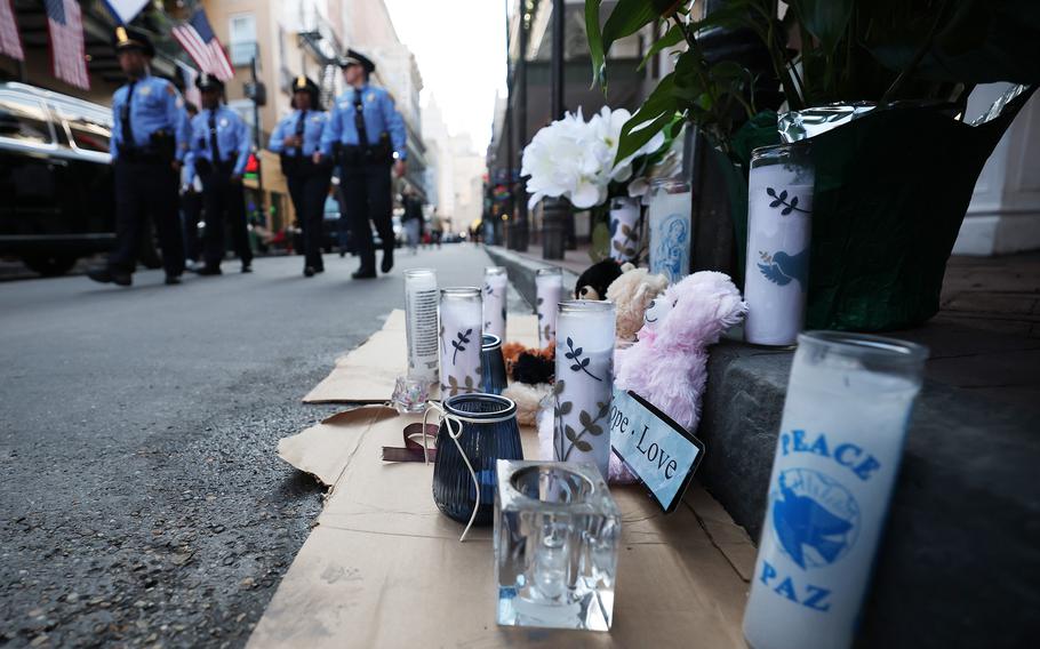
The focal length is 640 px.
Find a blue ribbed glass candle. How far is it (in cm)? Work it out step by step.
Location: (480, 451)
Edges: (456, 520), (489, 394)
Size in the image = sqrt((489 - 456)^2 + (520 - 394)^2) = 130 px
Physical size: about 11.0 cm
Distance = focal length * physical size / size in the image = 640 * 11.0 / 130 = 54.2 cm
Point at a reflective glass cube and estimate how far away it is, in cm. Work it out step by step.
Location: (554, 544)
Edges: (545, 462), (564, 626)
Size in the image = sqrt((564 - 545)^2 + (626 - 462)^2) = 165 px
Physical size: about 11.0 cm
Distance = focal length * physical size / size in the image = 640 * 11.0 / 165 = 42.7 cm
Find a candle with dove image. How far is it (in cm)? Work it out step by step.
Location: (778, 242)
Edges: (772, 343), (783, 146)
Size in the image = sqrt((783 - 772)^2 + (343 - 146)^2) = 197 px
Physical size: about 17.5 cm
Distance = focal length * physical size / size in the image = 640 * 17.5 / 197 = 56.9 cm
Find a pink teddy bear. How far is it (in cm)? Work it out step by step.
Location: (680, 344)
Edges: (612, 472), (717, 273)
Size in the image = sqrt((717 - 612)^2 + (472 - 273)^2) = 225 px
Physical size: about 21.5 cm
Distance = focal length * physical size / size in the image = 640 * 21.5 / 225 = 61.2 cm
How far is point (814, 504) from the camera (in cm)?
36.3
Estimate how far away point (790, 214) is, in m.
0.564
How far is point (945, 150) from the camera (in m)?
0.542
